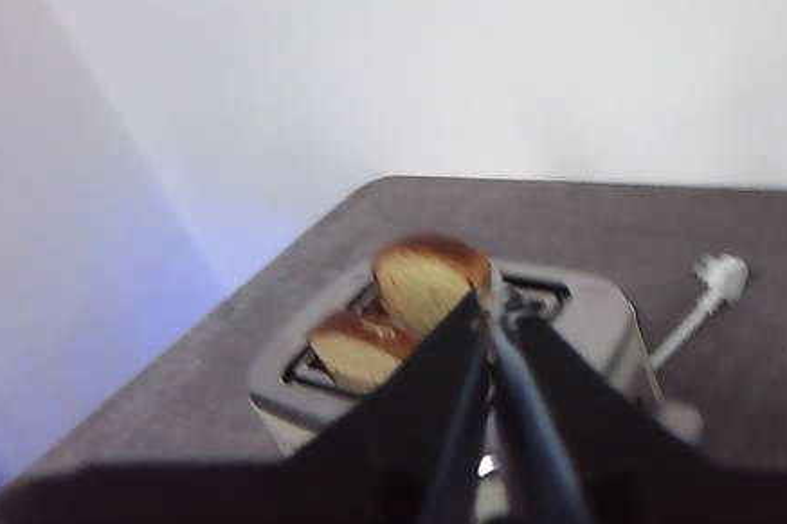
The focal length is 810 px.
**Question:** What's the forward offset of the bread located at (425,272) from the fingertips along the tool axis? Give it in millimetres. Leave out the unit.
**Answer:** 349

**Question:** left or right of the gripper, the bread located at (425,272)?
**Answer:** left

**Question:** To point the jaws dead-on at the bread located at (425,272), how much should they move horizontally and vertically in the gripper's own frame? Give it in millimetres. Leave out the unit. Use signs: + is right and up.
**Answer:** (-43, -186)

